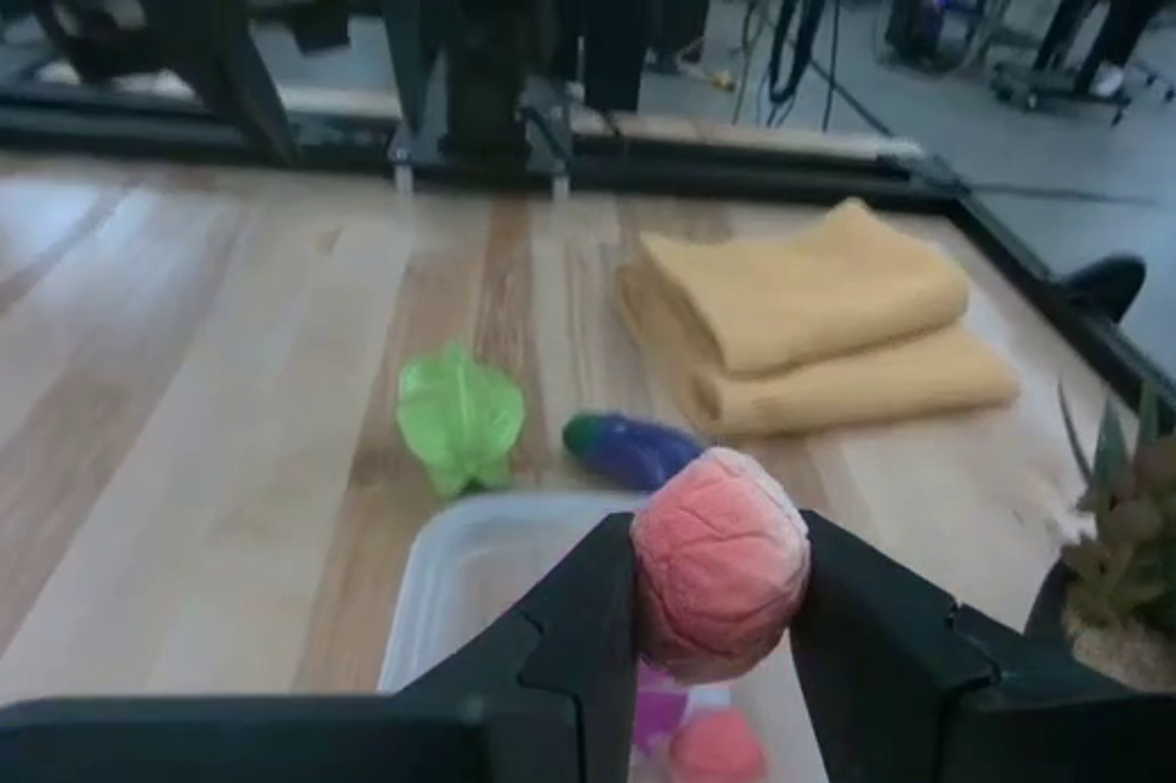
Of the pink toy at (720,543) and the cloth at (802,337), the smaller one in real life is the pink toy.
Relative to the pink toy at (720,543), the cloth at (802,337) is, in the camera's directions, 7.0 cm to the right, 5.3 cm up and 27.6 cm forward.
